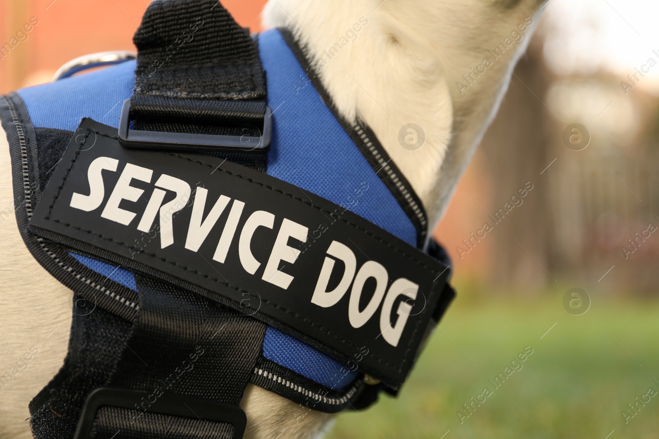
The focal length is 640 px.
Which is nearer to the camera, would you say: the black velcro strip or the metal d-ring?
the black velcro strip
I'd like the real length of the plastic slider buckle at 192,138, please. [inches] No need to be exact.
around 2 inches
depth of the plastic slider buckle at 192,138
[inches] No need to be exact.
around 9 inches
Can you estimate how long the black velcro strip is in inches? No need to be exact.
around 6 inches
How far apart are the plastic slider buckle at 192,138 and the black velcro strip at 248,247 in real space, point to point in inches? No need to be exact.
around 2 inches
